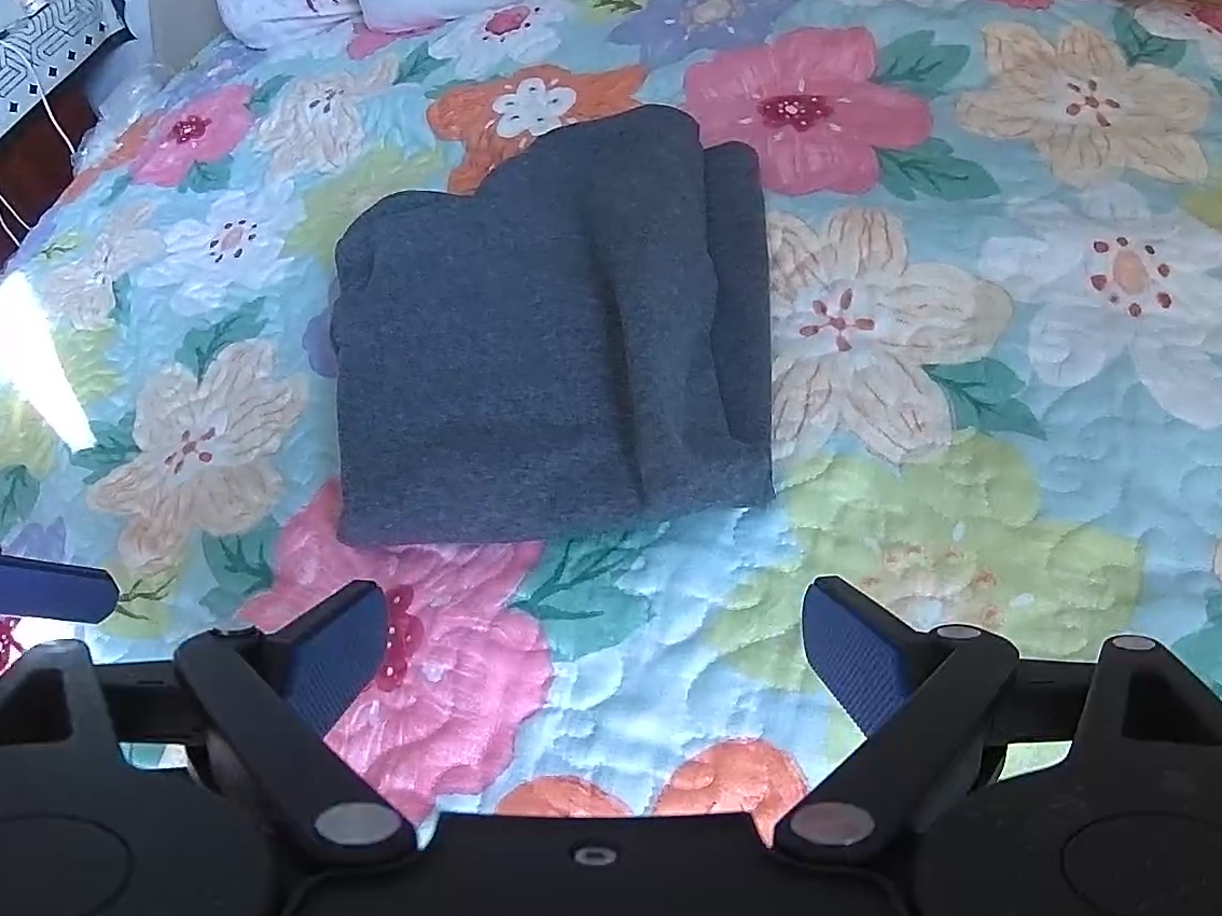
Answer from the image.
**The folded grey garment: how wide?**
Somewhere near 8.1 inches.

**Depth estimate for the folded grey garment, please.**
Somewhere near 13.9 inches.

